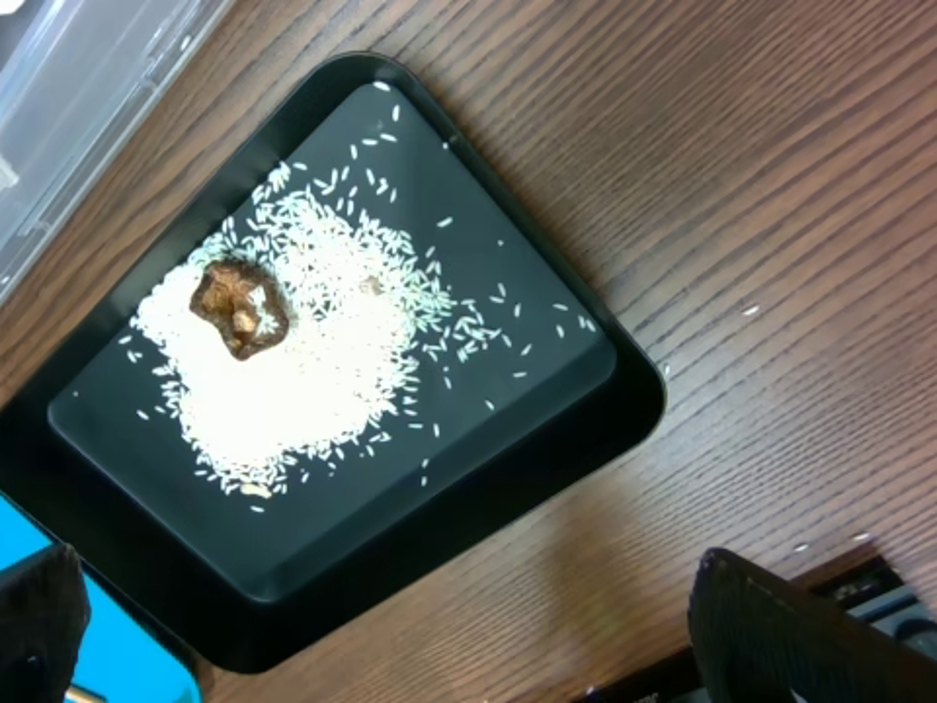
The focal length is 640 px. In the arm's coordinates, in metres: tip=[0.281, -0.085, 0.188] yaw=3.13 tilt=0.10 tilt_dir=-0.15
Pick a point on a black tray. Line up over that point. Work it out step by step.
Black tray: at (248, 608)
Where the gripper would land: (433, 250)
Offset right in the picture ≈ -0.098 m
Offset up in the picture ≈ -0.211 m
Picture right, in the arm's axes = (cos(yaw), sin(yaw)) = (cos(3.13), sin(3.13)) = (-1.000, 0.012)
Picture up, in the arm's axes = (-sin(yaw), cos(yaw)) = (-0.012, -1.000)
Move = offset right × picture right + offset up × picture up = -0.098 × (-1.000, 0.012) + (-0.211) × (-0.012, -1.000) = (0.101, 0.210) m
Goal = tip + move = (0.281, -0.085) + (0.101, 0.210) = (0.382, 0.125) m
Length of the move = √(0.101² + 0.210²) = 0.233 m
Lined up to begin with (within 0.02 m)? 0.233 ≥ 0.02, so no
